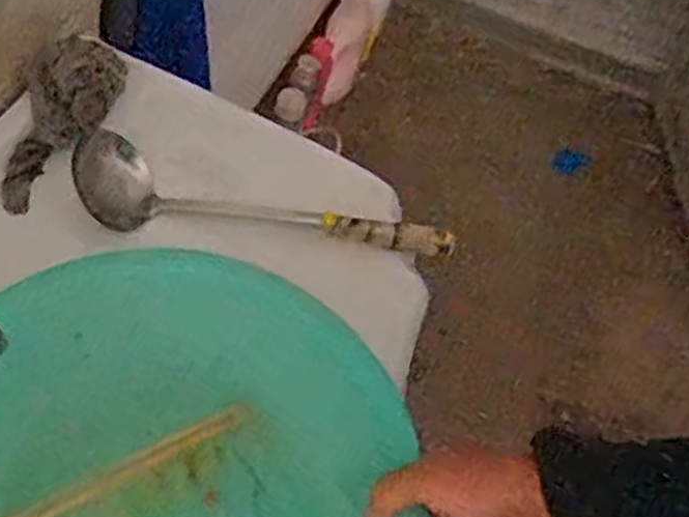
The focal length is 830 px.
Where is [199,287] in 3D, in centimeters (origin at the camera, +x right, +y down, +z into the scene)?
(-11.0, 2.2, 62.0)

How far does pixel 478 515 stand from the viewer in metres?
0.51

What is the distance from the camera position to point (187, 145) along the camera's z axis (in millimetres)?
780

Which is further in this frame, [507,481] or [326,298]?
[326,298]

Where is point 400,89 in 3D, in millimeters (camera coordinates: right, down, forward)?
(117, -365, 1803)

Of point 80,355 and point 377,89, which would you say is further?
point 377,89

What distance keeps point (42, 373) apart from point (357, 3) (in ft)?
4.49

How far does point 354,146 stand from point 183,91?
40.17 inches

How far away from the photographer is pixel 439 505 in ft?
1.70

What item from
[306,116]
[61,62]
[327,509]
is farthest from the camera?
[306,116]

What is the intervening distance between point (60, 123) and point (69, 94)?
0.097 feet

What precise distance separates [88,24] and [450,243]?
1.601 feet

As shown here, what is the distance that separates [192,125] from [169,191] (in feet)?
0.23

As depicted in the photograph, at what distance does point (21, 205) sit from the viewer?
718 millimetres

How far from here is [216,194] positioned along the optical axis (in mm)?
778

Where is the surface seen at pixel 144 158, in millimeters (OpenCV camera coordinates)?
(-189, -95, 765)

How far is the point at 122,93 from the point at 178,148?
0.243 feet

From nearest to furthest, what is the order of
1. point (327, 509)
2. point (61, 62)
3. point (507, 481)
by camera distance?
point (507, 481) < point (327, 509) < point (61, 62)

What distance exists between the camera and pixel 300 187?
0.80 metres

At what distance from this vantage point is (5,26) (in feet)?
2.40

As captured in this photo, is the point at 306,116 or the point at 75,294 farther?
the point at 306,116

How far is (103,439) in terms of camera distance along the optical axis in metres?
0.64

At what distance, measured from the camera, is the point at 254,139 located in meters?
0.80
